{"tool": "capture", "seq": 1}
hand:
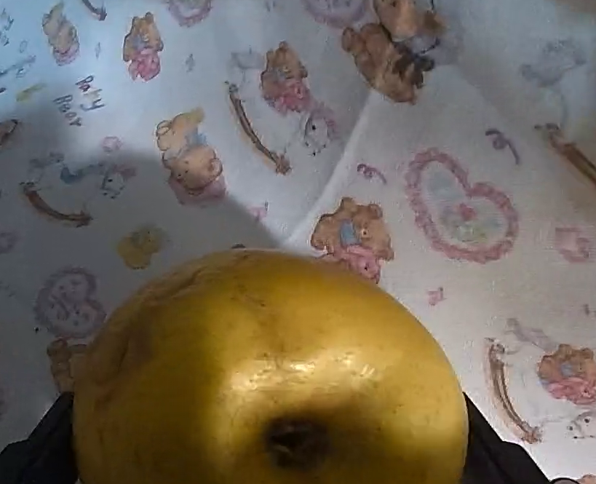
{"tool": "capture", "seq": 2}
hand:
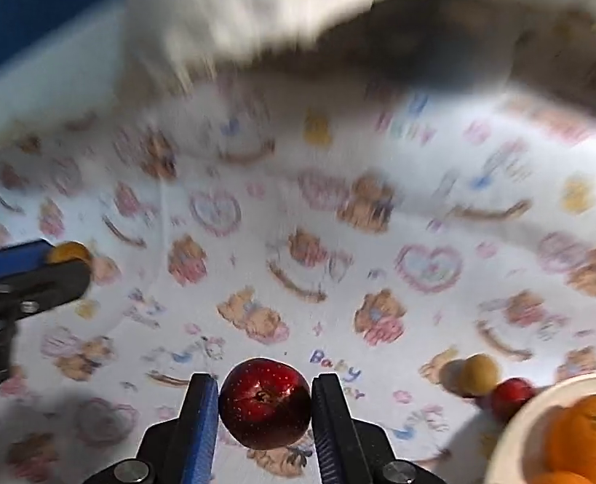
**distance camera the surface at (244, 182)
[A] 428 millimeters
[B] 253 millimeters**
B

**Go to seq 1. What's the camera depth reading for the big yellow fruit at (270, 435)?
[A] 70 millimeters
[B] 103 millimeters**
A

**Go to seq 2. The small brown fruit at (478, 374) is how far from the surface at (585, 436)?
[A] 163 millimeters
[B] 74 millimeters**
B

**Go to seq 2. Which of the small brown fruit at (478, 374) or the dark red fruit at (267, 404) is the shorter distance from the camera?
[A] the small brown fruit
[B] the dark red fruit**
B

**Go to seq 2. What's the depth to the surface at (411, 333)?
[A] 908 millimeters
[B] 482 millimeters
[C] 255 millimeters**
C

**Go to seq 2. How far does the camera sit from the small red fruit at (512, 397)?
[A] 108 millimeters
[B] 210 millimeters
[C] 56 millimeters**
B

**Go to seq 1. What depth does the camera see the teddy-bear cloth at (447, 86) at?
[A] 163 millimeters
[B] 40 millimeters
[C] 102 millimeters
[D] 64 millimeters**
C

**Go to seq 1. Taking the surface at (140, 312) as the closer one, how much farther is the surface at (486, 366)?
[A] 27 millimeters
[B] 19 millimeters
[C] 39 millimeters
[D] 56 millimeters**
D

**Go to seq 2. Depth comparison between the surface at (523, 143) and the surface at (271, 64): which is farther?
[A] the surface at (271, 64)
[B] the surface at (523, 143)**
A

